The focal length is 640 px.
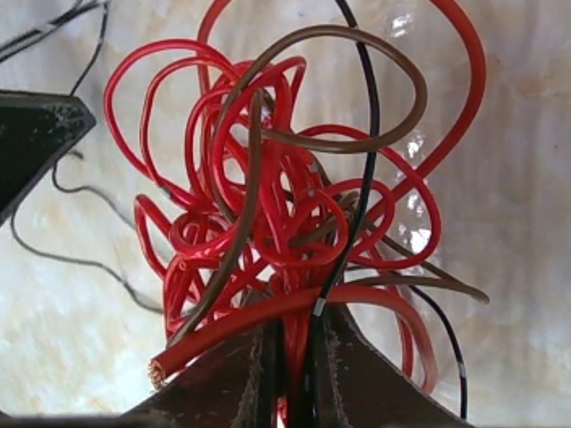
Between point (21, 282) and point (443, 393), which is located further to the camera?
point (21, 282)

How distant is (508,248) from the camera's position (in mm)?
159

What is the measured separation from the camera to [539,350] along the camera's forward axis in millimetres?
161

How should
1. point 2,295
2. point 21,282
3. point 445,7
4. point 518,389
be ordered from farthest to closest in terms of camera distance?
point 2,295 → point 21,282 → point 518,389 → point 445,7

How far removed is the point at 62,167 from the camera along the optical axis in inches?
12.12

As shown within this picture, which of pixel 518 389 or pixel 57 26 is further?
pixel 57 26

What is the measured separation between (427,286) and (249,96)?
7.2 cm

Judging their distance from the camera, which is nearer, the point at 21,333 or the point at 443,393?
the point at 443,393

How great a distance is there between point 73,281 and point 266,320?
245mm

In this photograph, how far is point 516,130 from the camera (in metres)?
0.149

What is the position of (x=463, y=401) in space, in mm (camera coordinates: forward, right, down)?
(182, 52, 54)

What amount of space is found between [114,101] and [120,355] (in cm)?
13.2

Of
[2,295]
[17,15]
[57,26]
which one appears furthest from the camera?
[2,295]

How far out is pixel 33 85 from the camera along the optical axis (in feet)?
1.002

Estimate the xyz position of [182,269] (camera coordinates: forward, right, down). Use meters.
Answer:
(0.142, -0.023, 0.012)

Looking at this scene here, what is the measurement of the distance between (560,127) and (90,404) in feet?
1.017

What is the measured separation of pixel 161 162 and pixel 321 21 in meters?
0.099

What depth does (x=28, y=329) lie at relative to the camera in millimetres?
396

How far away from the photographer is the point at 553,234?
0.150 metres

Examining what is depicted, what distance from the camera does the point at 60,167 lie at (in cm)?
30.9

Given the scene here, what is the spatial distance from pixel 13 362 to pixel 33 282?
0.092 metres

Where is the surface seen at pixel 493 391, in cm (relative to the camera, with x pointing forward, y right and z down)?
(17.4, 5.8, 4.9)

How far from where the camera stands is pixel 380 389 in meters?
0.085
